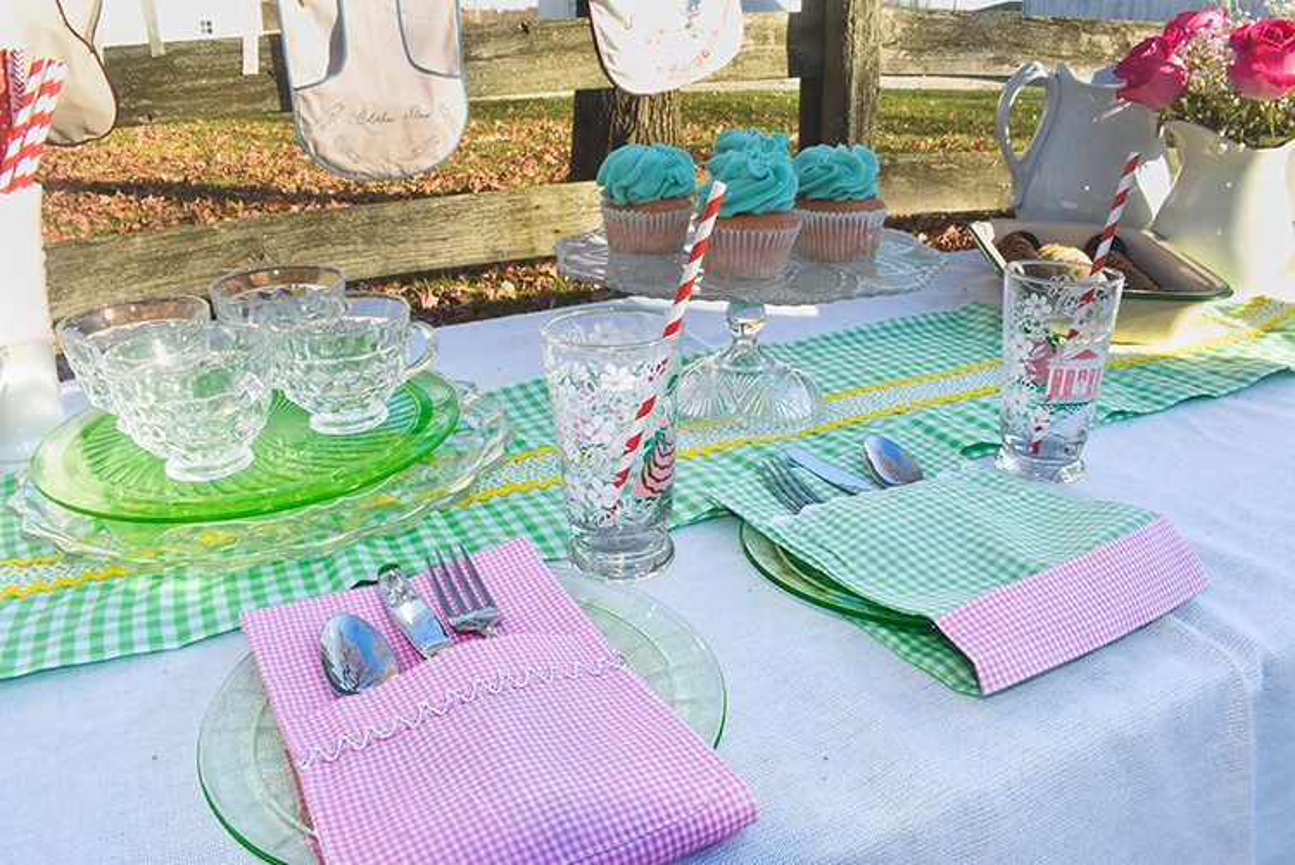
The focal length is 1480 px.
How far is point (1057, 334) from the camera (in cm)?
89.0
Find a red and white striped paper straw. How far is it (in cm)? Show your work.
Location: (674, 322)
Opposite edges: (619, 487), (722, 183)
Apparent size = sqrt((722 - 619)^2 + (487 - 183)^2) = 321 px
Physical size ≈ 17.7 cm
Depth = focal length * physical size / apparent size = 1480 * 17.7 / 321 = 81.6 cm
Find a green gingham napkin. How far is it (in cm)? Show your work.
Location: (990, 567)
Opposite edges: (720, 501), (1193, 594)
Apparent size = sqrt((1193 - 720)^2 + (594 - 501)^2) = 482 px
Physical size ≈ 24.8 cm
Depth = focal length * physical size / apparent size = 1480 * 24.8 / 482 = 76.1 cm
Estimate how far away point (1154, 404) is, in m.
1.015
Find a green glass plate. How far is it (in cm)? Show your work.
Location: (254, 491)
Opposite edges: (37, 487), (448, 435)
Apparent size = sqrt((448 - 37)^2 + (487 - 435)^2) = 414 px
Physical size ≈ 24.3 cm
Depth = focal length * physical size / apparent size = 1480 * 24.3 / 414 = 86.9 cm
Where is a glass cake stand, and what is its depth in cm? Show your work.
Location: (745, 359)
Opposite edges: (562, 273), (941, 266)
Apparent size = sqrt((941 - 562)^2 + (273 - 266)^2) = 379 px
Physical size ≈ 26.8 cm
Depth = focal length * physical size / apparent size = 1480 * 26.8 / 379 = 104.7 cm
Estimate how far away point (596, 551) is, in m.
0.827
